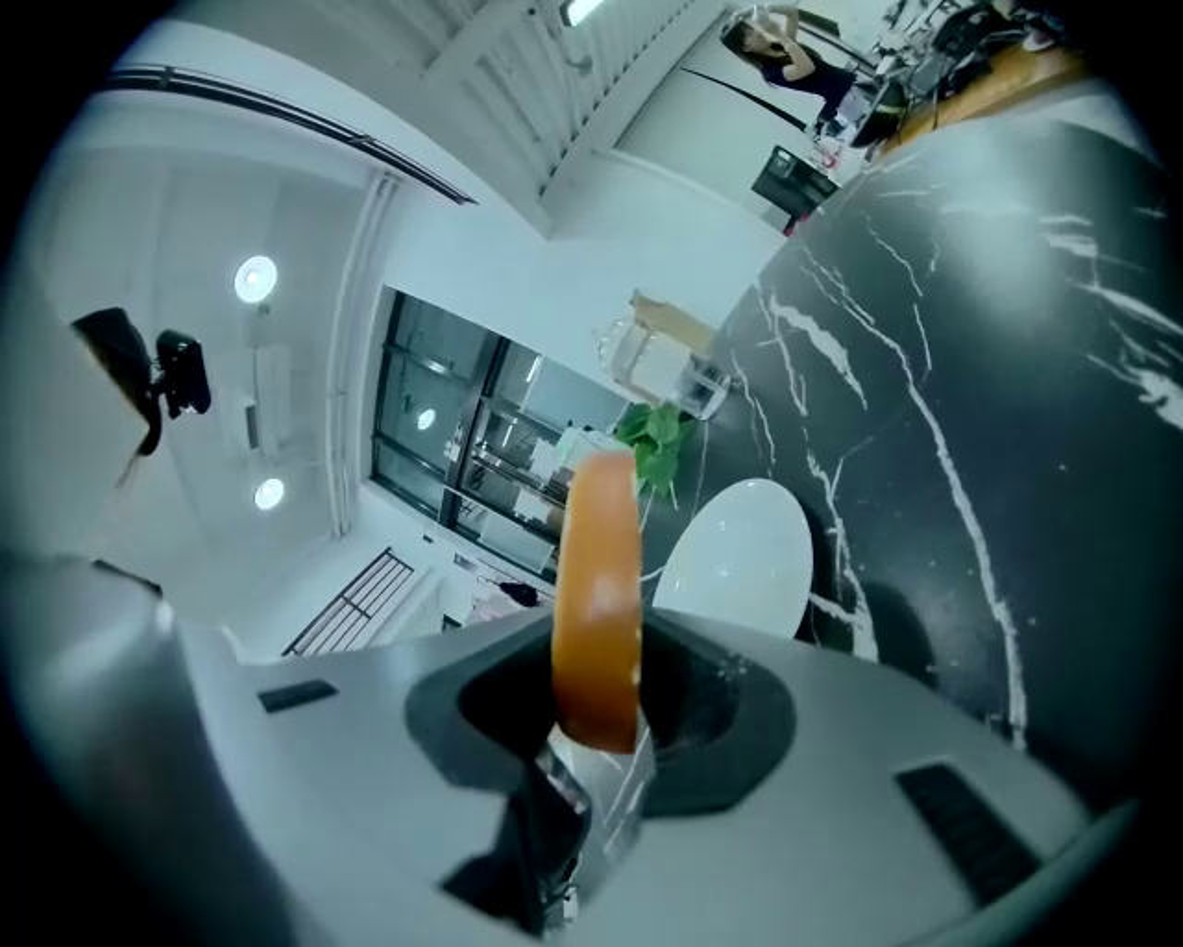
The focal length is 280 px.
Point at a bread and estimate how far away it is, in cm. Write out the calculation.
Position in the image: (601, 583)
Edges: (553, 602), (640, 602)
Span in pixels = 640 - 553 = 87 px
Physical span: about 2.5 cm
Depth = focal length * physical span / span in pixels = 280 * 2.5 / 87 = 8.0 cm
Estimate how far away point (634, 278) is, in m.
2.541
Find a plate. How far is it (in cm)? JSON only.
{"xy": [742, 557], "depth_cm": 16.3}
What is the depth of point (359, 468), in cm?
402.6
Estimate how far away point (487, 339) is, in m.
3.221
